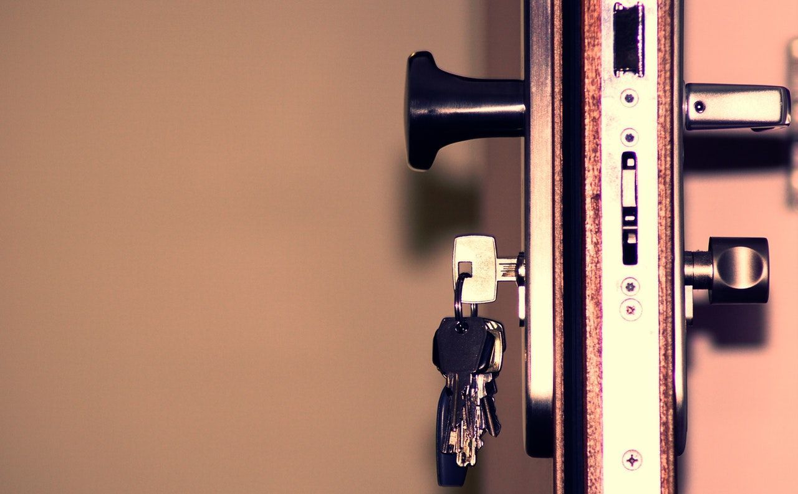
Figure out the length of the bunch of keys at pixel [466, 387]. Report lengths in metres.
I'd put the bunch of keys at pixel [466, 387] at 0.093 m.
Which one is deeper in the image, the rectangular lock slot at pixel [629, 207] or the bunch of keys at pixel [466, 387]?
The bunch of keys is deeper.
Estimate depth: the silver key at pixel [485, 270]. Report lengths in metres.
That's 0.435 m.
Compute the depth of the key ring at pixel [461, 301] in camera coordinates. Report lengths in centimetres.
It's roughly 43.8 cm from the lens.
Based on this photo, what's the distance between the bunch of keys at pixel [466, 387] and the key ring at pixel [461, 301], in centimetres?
Roughly 3.9 cm in a straight line.
